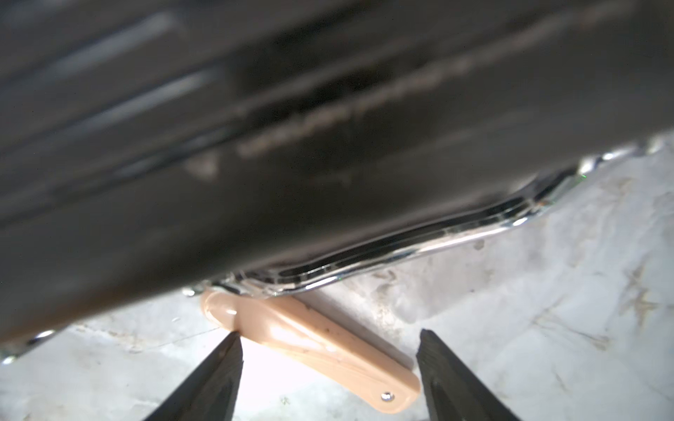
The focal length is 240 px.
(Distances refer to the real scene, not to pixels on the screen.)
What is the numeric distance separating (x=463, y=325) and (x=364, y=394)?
0.052m

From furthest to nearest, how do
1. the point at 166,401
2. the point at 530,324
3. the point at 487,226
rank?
the point at 530,324 > the point at 487,226 > the point at 166,401

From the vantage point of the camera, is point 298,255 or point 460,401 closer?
point 460,401

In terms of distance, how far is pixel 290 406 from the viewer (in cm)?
11.8

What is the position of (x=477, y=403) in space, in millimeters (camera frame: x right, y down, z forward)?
(37, 47, 61)

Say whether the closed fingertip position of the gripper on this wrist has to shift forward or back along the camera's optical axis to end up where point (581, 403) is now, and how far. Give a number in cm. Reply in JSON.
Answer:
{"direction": "forward", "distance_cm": 2.1}

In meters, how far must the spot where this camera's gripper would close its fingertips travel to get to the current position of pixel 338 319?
0.011

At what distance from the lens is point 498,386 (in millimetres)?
114

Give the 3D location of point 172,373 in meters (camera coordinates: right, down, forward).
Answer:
(-0.076, 0.073, 0.113)

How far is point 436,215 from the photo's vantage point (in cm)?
8.9

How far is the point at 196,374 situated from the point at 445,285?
0.311ft

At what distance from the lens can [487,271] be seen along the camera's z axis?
97 millimetres

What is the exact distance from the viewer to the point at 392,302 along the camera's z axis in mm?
102

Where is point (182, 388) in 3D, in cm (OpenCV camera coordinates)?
(-4.2, 4.7, 6.6)

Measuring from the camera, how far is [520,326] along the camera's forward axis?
4.12 inches

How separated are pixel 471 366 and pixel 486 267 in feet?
0.158

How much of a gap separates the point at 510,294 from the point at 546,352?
3.6 centimetres

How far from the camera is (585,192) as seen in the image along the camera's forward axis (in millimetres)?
89

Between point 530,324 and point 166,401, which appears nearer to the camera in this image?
point 166,401

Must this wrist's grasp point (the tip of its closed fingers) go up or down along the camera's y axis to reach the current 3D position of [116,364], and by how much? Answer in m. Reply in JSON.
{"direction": "down", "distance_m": 0.018}

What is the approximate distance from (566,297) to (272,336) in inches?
4.91

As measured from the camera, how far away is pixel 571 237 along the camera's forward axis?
93 millimetres

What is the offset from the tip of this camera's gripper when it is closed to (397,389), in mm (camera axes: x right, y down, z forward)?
(27, 21, 6)

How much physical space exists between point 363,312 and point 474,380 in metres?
0.044

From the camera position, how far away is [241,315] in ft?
0.313

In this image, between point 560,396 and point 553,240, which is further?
point 560,396

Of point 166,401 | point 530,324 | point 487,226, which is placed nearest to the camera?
point 166,401
